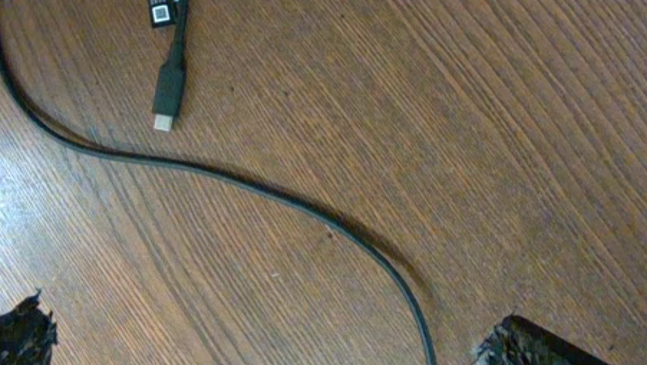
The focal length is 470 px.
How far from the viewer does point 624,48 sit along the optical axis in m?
0.201

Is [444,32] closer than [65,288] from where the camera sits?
Yes

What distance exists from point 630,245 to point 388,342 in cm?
10.9

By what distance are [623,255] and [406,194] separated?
0.091 metres

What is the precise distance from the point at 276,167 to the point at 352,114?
0.138 feet

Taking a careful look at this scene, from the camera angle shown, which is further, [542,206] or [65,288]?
[65,288]

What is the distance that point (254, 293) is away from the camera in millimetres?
219

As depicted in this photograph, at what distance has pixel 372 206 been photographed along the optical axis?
0.212 meters

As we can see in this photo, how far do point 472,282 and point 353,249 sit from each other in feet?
0.174

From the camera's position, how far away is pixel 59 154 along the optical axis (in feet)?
0.732

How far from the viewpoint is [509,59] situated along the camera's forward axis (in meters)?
0.205

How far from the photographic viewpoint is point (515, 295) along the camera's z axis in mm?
209

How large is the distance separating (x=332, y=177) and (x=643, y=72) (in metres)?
0.134

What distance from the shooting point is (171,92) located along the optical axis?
0.214m

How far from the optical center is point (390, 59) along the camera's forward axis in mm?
208

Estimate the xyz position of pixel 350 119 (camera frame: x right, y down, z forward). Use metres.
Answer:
(0.012, -0.028, 0.211)

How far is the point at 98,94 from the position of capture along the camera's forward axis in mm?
220

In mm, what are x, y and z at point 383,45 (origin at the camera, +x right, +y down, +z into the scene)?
(26, -61, 208)

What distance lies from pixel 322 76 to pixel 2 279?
19.5cm

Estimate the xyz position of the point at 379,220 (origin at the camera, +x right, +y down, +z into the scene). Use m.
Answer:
(0.024, 0.017, 0.212)
